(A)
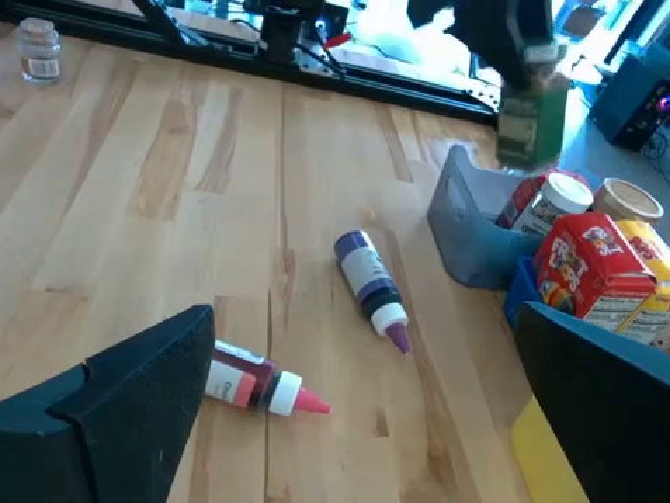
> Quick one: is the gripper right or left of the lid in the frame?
Left.
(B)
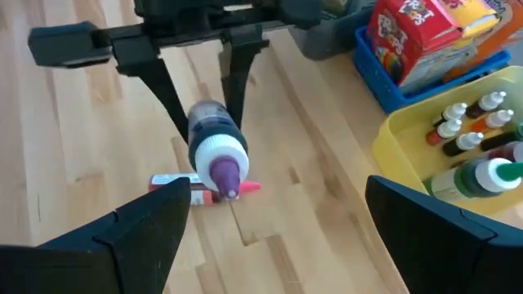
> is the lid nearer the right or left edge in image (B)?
Right.
